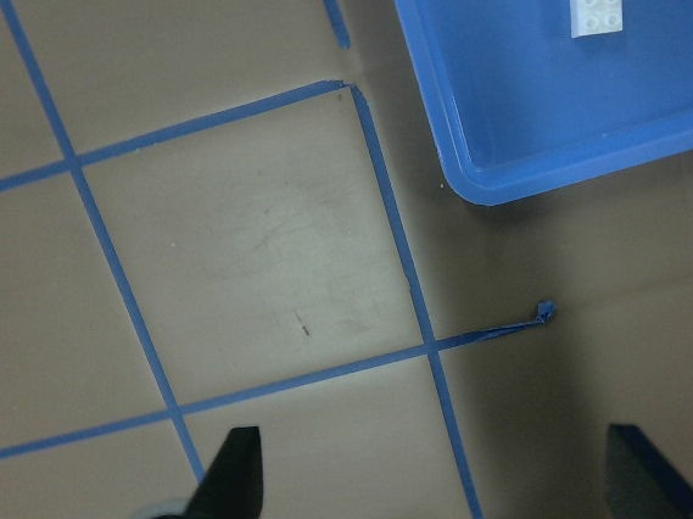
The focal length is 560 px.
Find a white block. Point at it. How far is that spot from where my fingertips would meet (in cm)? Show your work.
Where the fingertips would meet: at (436, 430), depth: about 16.0 cm
White block: at (597, 6), depth: about 41.3 cm
Ahead = object depth - fingertip depth = 41.3 - 16.0 = 25.3 cm
Right of the fingertips: about 13.7 cm
Down from the fingertips: about -21.9 cm
Straight-line distance = sqrt(ahead^2 + right^2 + down^2) = sqrt(25.3^2 + 13.7^2 + (-21.9)^2) = 36.2 cm
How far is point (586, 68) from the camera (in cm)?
44.1
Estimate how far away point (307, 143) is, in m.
0.457
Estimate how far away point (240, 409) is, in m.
0.515
